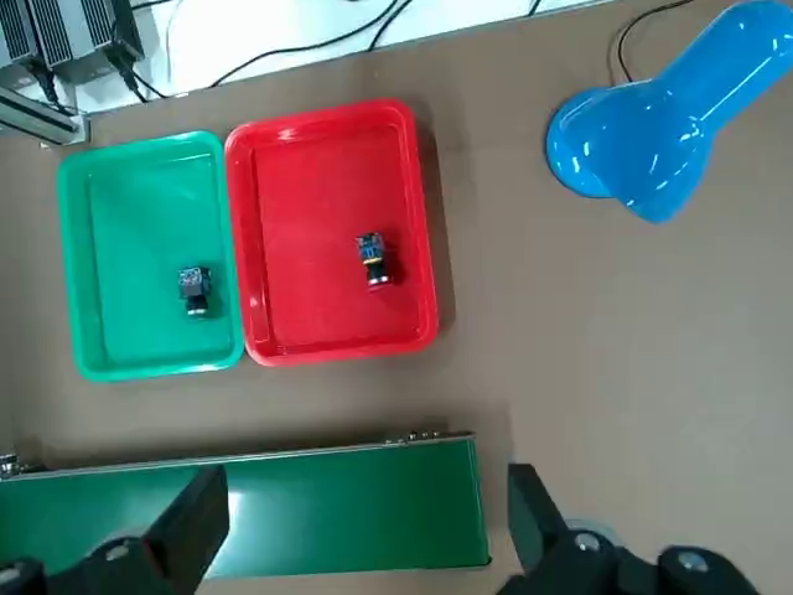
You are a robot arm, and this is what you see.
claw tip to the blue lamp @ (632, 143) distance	28.6 centimeters
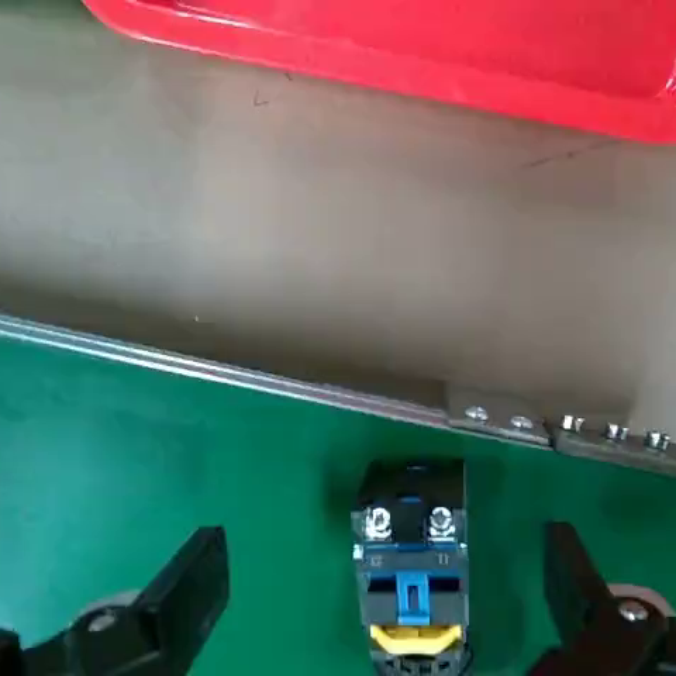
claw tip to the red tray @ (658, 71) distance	20.5 centimeters
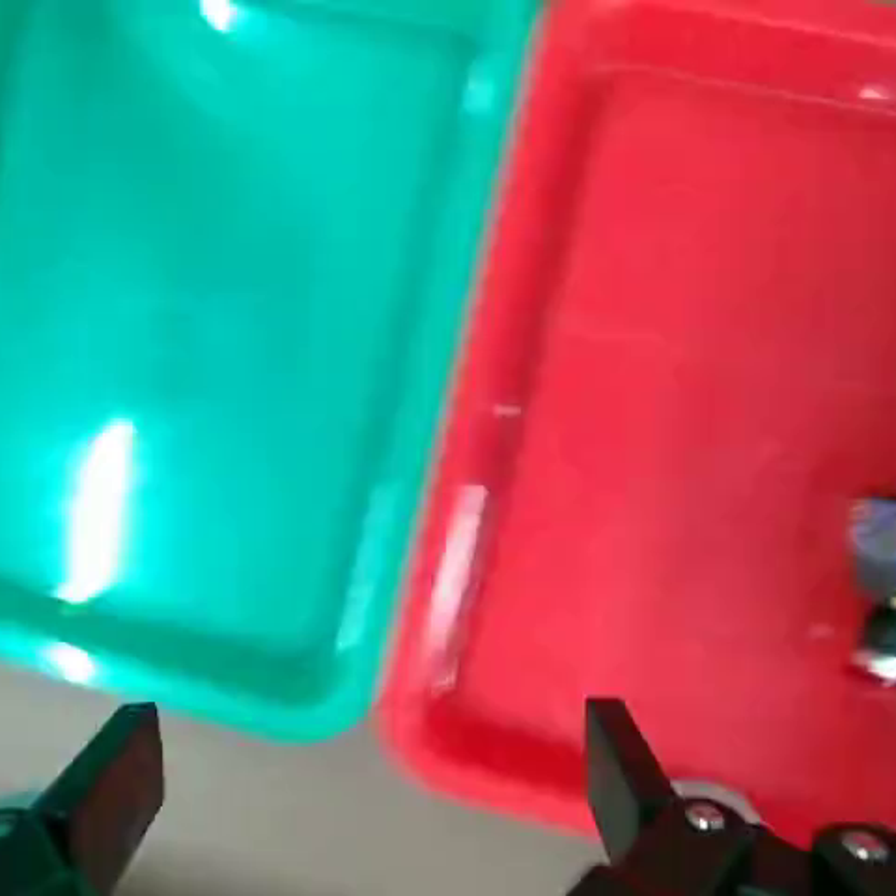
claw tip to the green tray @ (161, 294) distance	23.7 centimeters
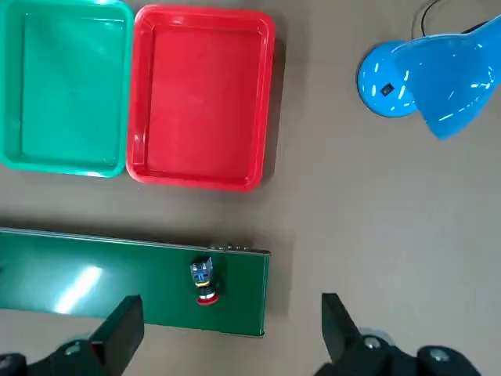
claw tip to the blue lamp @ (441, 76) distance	27.5 centimeters
